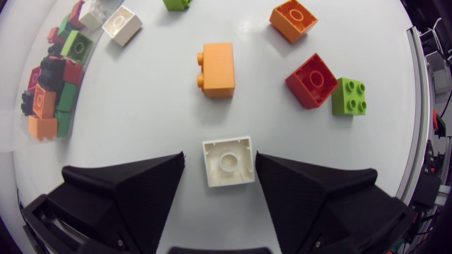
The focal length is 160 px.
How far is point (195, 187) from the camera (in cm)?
12.3
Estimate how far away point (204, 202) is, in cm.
12.1
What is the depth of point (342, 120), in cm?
12.1
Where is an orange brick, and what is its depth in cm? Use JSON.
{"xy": [215, 59], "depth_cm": 9.7}
